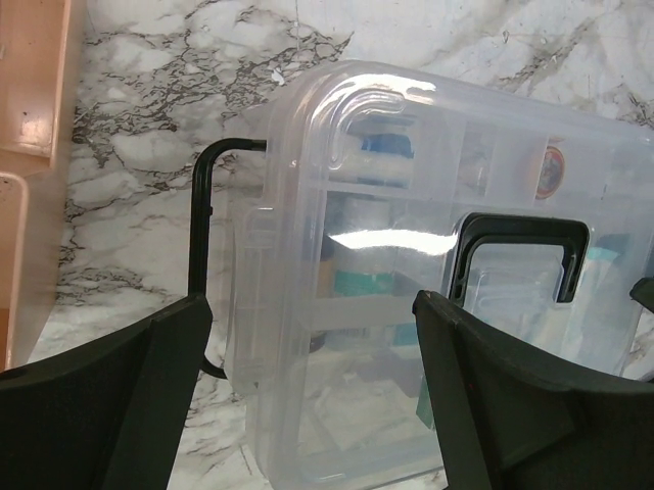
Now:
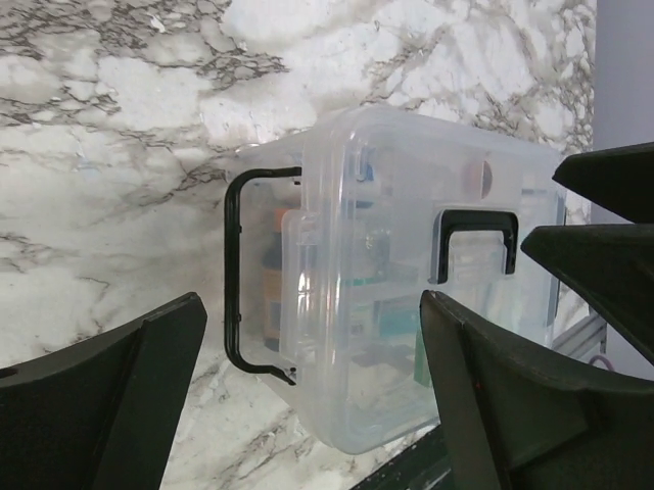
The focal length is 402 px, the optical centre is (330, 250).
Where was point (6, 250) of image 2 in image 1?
[151, 300]
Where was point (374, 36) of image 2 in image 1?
[501, 49]
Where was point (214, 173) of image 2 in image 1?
hidden
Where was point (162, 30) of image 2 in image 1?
[282, 81]
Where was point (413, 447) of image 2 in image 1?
hidden
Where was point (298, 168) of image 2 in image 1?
moved
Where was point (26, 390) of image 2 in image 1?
on the gripper
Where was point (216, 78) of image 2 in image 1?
hidden
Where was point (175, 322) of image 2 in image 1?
on the gripper
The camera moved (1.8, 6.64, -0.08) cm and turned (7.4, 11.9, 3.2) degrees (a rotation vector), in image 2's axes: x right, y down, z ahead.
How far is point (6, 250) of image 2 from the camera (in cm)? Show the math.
Match in image 1: (151, 300)
Lens distortion: small
Without the rotation = (151, 300) rotated by (-7.4, -11.9, -3.2) degrees = (37, 378)
Disparity in y = 378 - 250 = 128 px
Pixels from centre = 378 - 250 = 128 px
Depth = (focal length * move down - pixels from centre * move ahead) / disparity = (402 * 6.64 - 128 * (-0.08)) / 128 = (2669.28 - (-10.24)) / 128 = 2679.52 / 128 = 20.9 cm
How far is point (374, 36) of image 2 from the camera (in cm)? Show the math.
Match in image 1: (501, 49)
Lens distortion: small
Without the rotation = (501, 49) rotated by (-7.4, -11.9, -3.2) degrees = (394, 114)
Disparity in y = 114 - 36 = 78 px
Pixels from centre = 114 - 250 = -136 px
Depth = (focal length * move down - pixels from centre * move ahead) / disparity = (402 * 6.64 - (-136) * (-0.08)) / 78 = (2669.28 - 10.88) / 78 = 2658.4 / 78 = 34.1 cm
